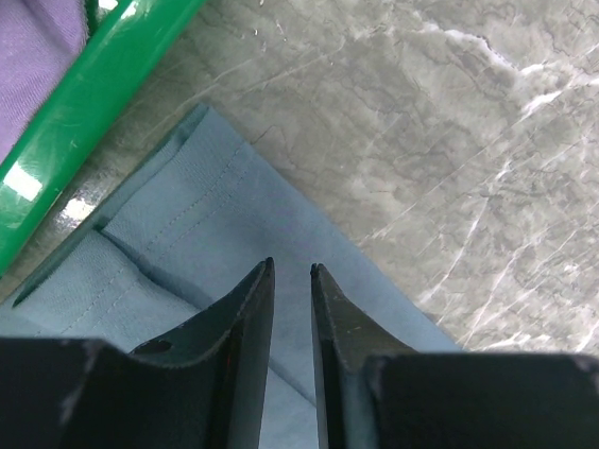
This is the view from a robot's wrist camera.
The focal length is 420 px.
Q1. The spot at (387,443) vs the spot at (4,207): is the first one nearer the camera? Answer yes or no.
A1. yes

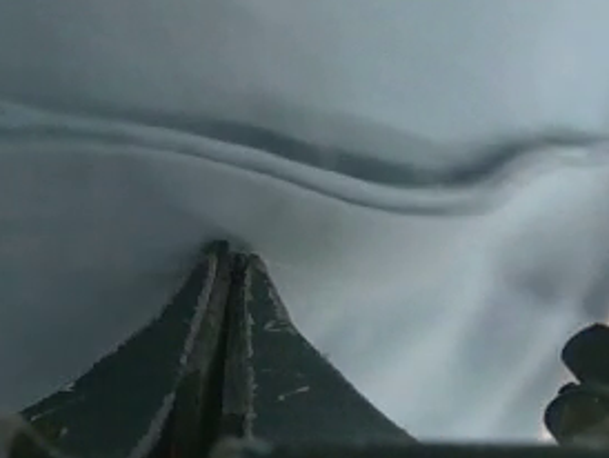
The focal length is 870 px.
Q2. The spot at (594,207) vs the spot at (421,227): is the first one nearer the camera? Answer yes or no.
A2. no

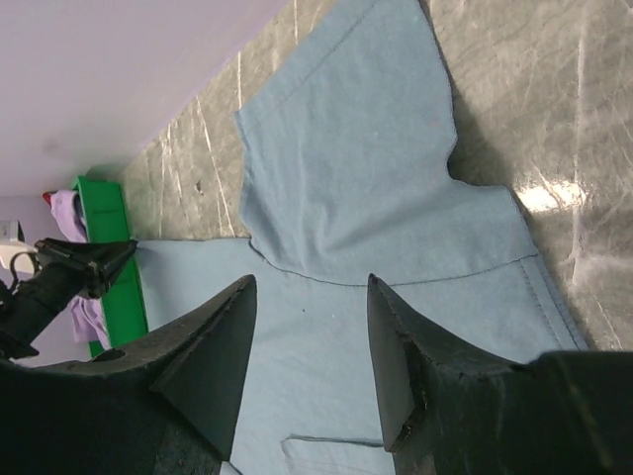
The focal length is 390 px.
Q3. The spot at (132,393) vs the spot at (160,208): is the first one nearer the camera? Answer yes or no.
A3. yes

